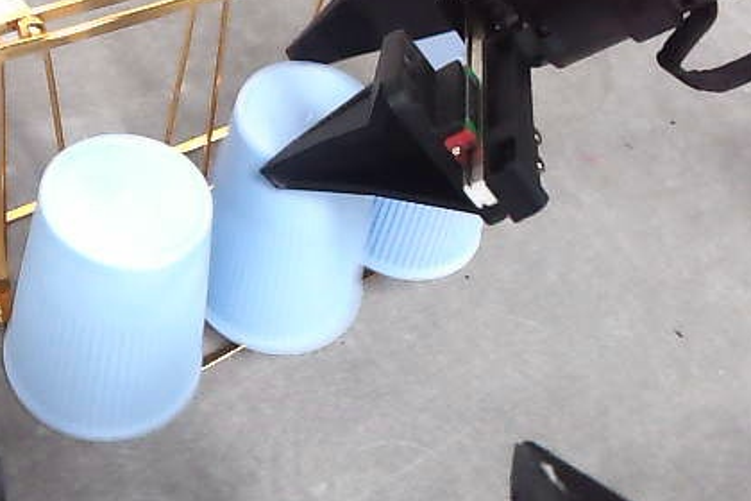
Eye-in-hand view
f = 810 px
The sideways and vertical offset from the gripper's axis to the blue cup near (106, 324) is 2.1 inches to the left and 1.5 inches down.
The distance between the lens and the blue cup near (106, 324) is 10.7 inches.
